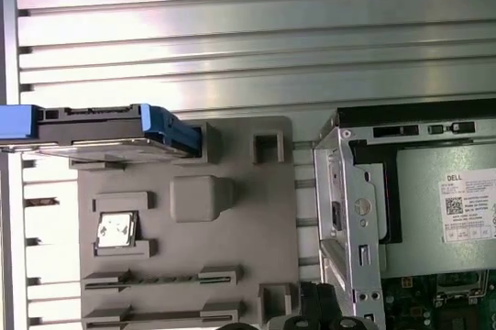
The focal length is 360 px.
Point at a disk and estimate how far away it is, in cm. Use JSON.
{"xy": [91, 133], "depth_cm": 21.9}
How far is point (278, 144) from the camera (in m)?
0.334
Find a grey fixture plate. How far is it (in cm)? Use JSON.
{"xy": [183, 212], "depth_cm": 22.7}
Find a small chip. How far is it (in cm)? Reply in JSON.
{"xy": [116, 231], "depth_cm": 35.1}
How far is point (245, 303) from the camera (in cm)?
36.1
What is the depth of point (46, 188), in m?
0.369
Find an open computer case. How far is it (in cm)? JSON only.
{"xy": [354, 212], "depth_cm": 20.2}
